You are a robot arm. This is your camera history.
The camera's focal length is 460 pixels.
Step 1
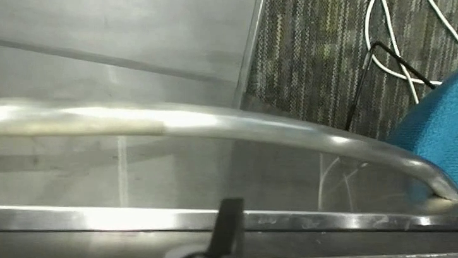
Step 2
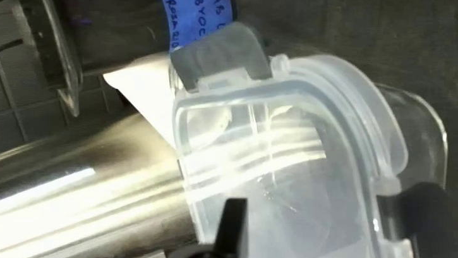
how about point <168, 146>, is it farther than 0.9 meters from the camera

no

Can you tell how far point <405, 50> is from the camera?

0.2 meters from the camera.

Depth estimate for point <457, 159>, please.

It's about 0.2 meters away.

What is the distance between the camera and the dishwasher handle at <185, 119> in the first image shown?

The camera is 0.3 meters from the dishwasher handle at <185, 119> in the first image shown.

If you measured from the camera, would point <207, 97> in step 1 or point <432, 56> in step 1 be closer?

The nearer one is point <207, 97> in step 1.

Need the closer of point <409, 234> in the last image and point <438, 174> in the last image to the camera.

Going with point <409, 234> in the last image.

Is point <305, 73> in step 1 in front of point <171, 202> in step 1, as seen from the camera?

no

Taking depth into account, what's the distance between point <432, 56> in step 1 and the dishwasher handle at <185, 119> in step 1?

approx 1.4 meters

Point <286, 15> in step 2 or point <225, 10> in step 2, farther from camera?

Point <225, 10> in step 2 is the farther one.

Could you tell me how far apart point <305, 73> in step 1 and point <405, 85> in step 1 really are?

Estimated: 0.4 meters.

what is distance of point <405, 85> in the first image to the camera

1.5 meters.

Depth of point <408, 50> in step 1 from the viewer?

Around 1.5 meters.

